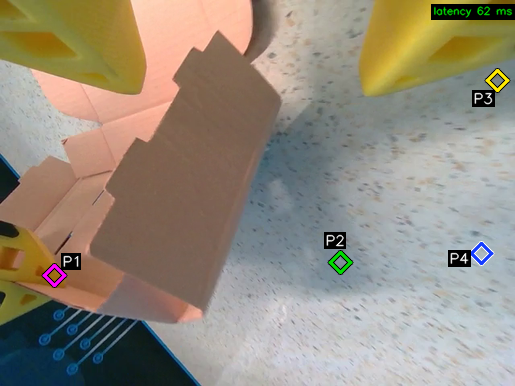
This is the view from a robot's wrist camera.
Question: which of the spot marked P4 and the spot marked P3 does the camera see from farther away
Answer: spot marked P4

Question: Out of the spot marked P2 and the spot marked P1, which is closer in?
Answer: spot marked P1

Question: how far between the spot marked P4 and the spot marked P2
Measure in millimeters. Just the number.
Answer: 79

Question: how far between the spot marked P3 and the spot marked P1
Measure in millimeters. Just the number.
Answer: 208

